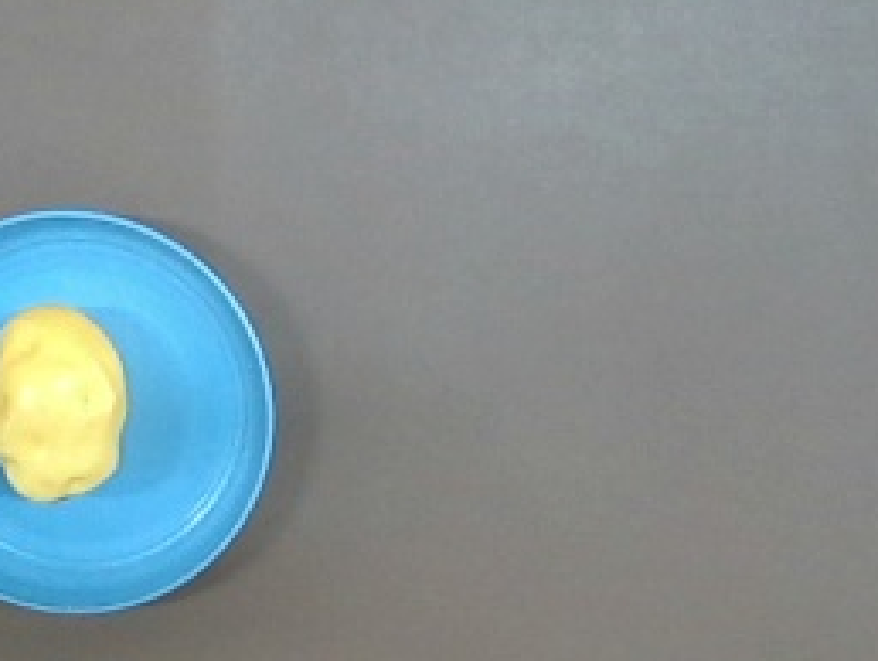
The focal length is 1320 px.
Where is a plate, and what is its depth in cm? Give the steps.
Pixel: (103, 550)
Edge pixels: (71, 212), (71, 611)
Apparent size = 611 - 212 = 399 px
Real size: about 19.8 cm
Distance = focal length * real size / apparent size = 1320 * 19.8 / 399 = 65.5 cm
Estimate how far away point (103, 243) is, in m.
0.648
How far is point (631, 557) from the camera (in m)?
0.678
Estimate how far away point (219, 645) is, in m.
0.687
